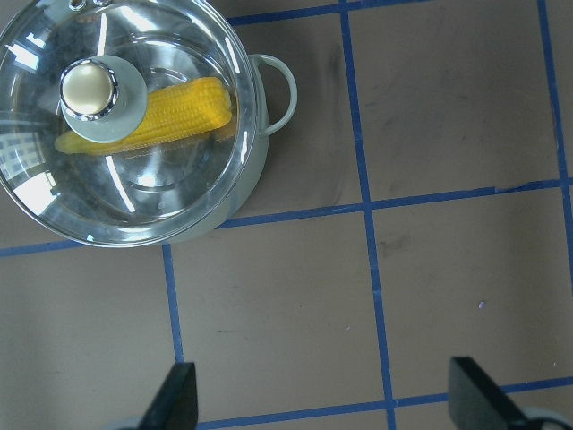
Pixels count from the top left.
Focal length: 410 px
> Report the depth value at the surface at 338,94. No need to be exact. Tell me briefly.
I'd say 487 mm.
> The surface at 491,86 to the surface at 104,73, how far? No need to be exact. Tell me briefly.
Approximately 419 mm.
> Say the depth of the surface at 491,86. No need to be exact. Tell me briefly.
The surface at 491,86 sits about 487 mm away.
> If you stretched a string from the surface at 23,63 straight to the surface at 99,276, how long would it be? No need to be exact. Tell me briefly.
That's roughly 244 mm.
> In three-dimensional space, how far apart are the surface at 338,94 and the surface at 107,210? No need to be exact. Tell me briefly.
About 285 mm.
> Is the surface at 107,210 more distant from the camera than 600 mm? (Y/N)
N
